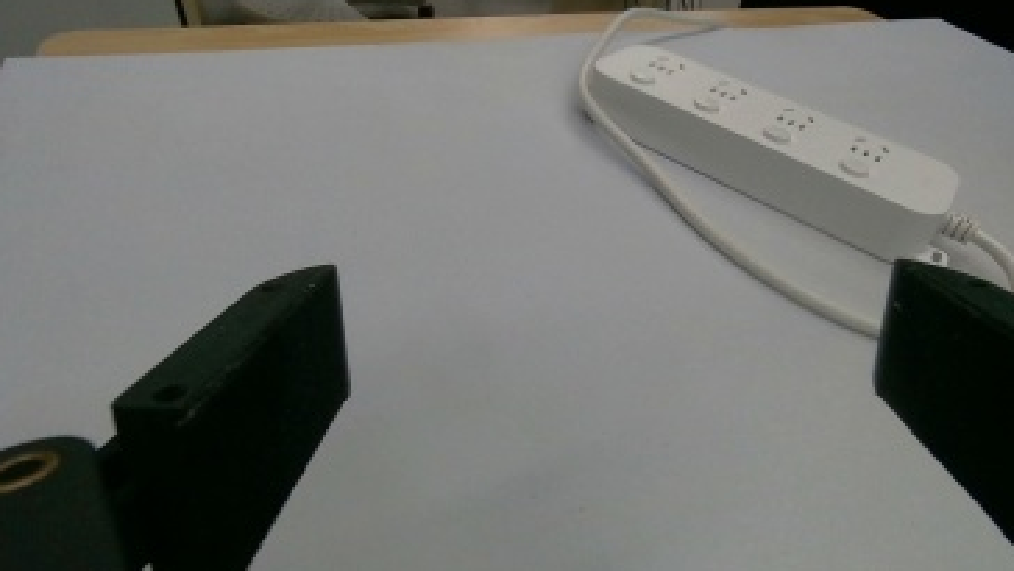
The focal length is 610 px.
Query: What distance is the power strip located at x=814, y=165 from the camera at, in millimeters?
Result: 298
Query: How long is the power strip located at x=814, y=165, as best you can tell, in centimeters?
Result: 19.4
